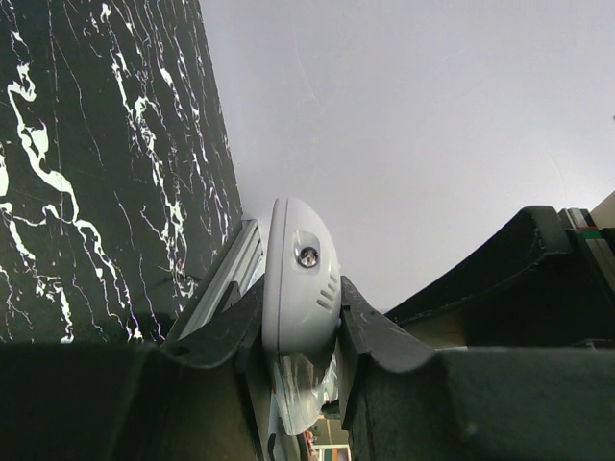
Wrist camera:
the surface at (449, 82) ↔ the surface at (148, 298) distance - 56.3 centimetres
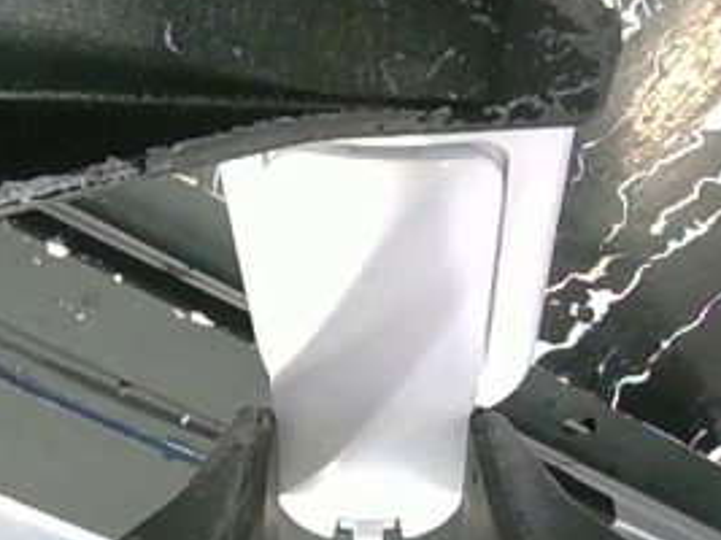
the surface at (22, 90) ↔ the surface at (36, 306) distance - 26.1 centimetres
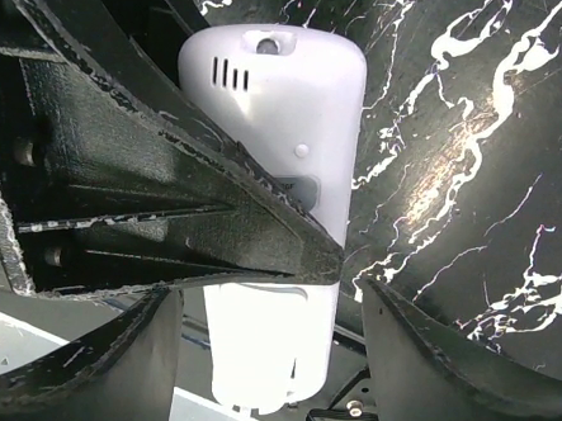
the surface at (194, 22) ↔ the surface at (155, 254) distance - 6.2 centimetres
